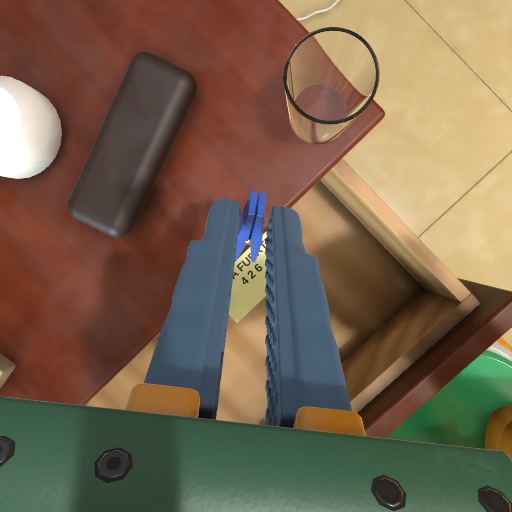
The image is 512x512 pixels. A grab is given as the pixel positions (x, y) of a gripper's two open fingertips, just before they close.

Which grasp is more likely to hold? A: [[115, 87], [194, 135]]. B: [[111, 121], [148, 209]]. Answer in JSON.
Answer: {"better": "A", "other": "too_narrow"}

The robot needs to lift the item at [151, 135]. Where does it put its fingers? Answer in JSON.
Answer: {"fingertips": [[94, 128], [179, 170]]}

